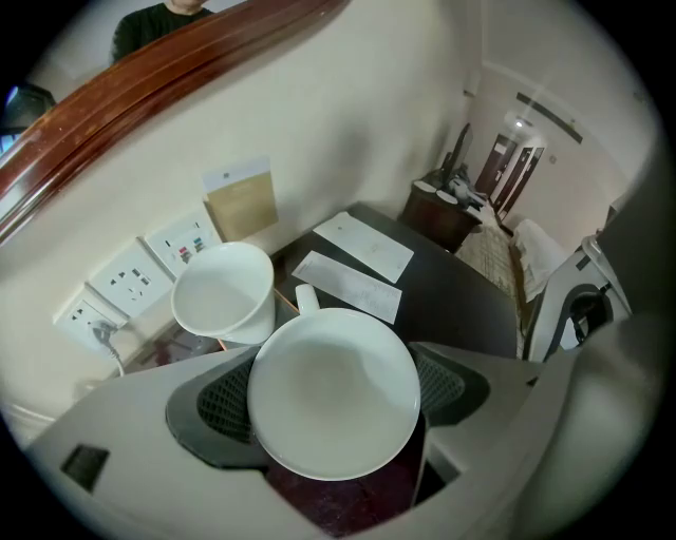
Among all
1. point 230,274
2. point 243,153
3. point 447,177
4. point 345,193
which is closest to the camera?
point 230,274

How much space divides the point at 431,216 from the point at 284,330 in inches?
44.20

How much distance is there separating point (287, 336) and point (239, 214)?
0.212 meters

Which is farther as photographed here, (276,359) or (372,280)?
(372,280)

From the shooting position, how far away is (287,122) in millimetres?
183

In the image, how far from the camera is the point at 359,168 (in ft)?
1.272

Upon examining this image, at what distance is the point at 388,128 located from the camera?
369 millimetres

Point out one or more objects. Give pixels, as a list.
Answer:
- white cup [333,392]

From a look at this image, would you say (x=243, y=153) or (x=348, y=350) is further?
(x=243, y=153)

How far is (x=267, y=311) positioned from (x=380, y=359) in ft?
0.292

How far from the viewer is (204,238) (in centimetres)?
18.5

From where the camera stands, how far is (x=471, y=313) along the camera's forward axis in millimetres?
262

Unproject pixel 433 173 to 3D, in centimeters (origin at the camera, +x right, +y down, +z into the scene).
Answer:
(86.7, -81.6, 114.1)

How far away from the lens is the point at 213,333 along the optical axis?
0.081m

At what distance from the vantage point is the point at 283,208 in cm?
27.9

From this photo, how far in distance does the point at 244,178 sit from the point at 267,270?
0.546 ft

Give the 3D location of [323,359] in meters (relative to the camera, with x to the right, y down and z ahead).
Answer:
(-0.007, 0.061, 0.097)

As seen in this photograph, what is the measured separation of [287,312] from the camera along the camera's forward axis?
0.628 feet
